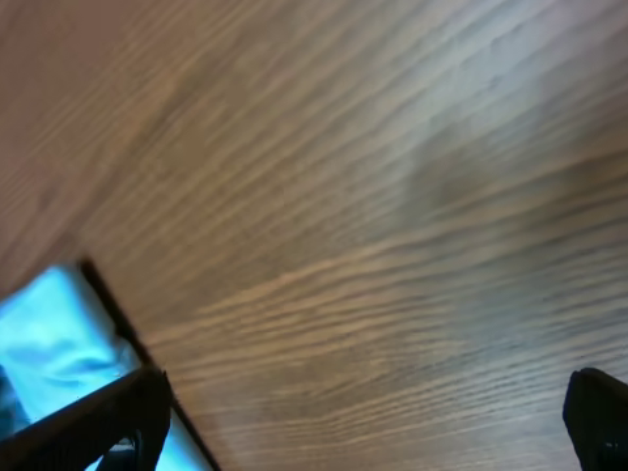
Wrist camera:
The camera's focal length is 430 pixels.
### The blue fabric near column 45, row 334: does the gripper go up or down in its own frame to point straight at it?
down

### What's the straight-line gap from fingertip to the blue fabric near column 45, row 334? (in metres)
0.305

